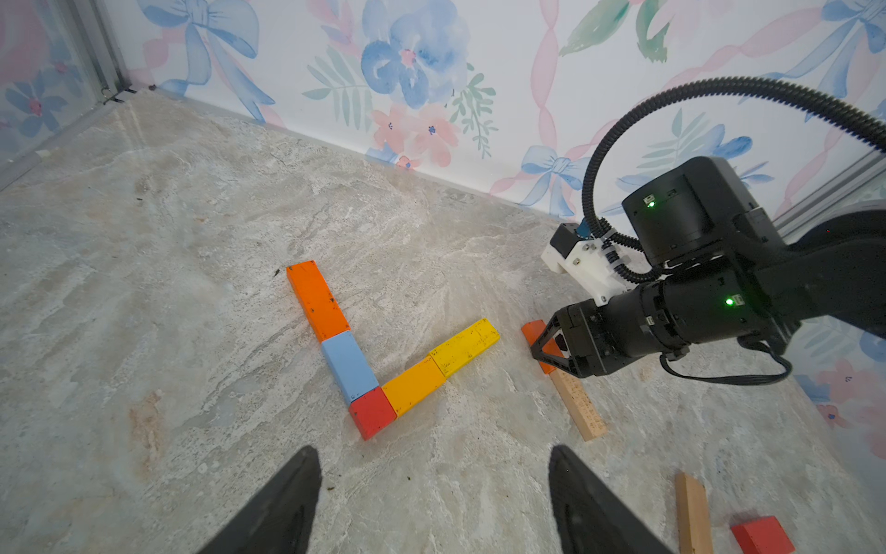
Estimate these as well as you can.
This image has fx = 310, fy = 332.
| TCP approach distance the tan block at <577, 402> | 7.4 inches |
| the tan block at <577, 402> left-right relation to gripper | right |
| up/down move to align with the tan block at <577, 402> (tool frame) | down: 7.1 inches |
